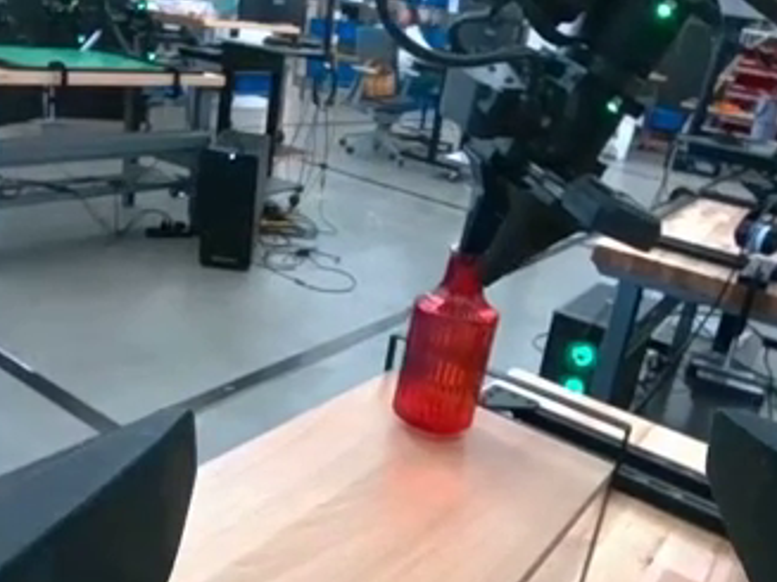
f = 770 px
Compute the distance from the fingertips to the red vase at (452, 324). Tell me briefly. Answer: Roughly 413 mm.
